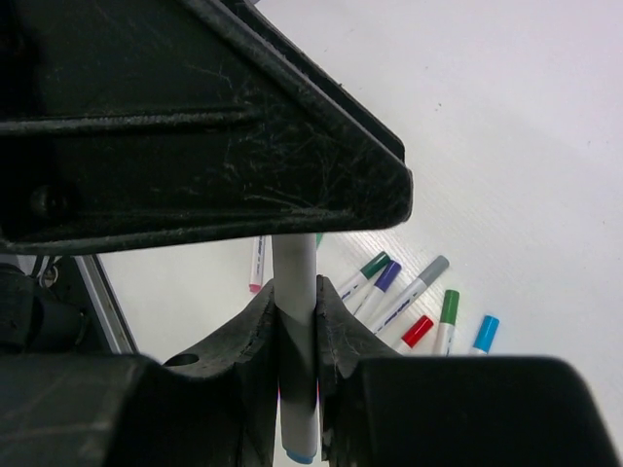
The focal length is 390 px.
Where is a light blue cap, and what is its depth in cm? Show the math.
Position in the image: (490, 325)
Opposite edges: (481, 348), (493, 316)
Apparent size = sqrt((493 - 481)**2 + (348 - 316)**2) = 34 px
True size ~ 2.8 cm
Depth = focal length * true size / apparent size = 390 * 2.8 / 34 = 32.1 cm
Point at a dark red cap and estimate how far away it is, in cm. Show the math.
Position in the image: (422, 325)
Opposite edges: (405, 343), (430, 319)
Apparent size = sqrt((430 - 405)**2 + (343 - 319)**2) = 35 px
True size ~ 3.0 cm
Depth = focal length * true size / apparent size = 390 * 3.0 / 35 = 33.4 cm
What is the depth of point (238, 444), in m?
0.07
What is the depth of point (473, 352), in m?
0.32
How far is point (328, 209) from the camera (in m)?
0.08
